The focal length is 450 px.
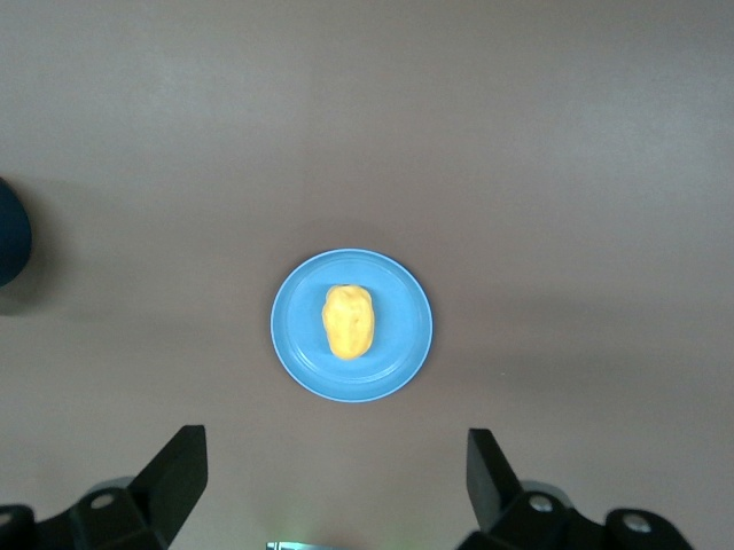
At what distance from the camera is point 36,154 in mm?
532

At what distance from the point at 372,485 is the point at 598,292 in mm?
399

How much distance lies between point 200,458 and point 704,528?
76.5 cm

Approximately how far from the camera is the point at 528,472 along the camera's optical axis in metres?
0.608

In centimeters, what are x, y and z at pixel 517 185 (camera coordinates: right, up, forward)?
(17.5, 10.8, 52.3)

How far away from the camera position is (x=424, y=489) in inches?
24.40

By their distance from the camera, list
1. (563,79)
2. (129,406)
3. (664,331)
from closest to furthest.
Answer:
(563,79) → (664,331) → (129,406)

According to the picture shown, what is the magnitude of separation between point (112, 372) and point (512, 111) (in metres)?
0.607

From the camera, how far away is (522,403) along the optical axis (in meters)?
0.585

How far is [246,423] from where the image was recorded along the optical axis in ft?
1.988

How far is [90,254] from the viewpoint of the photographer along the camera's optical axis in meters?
0.559

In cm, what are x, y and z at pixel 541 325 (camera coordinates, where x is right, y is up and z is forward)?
(21.8, -6.2, 56.1)

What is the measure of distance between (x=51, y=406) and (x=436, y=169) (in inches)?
23.99

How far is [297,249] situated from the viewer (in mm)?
549

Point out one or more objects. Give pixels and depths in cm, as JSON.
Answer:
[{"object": "plate", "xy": [407, 345], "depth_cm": 56.8}, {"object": "pot", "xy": [9, 245], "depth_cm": 52.1}, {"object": "potato", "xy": [350, 322], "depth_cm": 51.3}]

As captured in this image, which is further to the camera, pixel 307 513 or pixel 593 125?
pixel 307 513

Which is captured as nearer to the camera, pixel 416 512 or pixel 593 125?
pixel 593 125

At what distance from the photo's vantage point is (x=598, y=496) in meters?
0.613
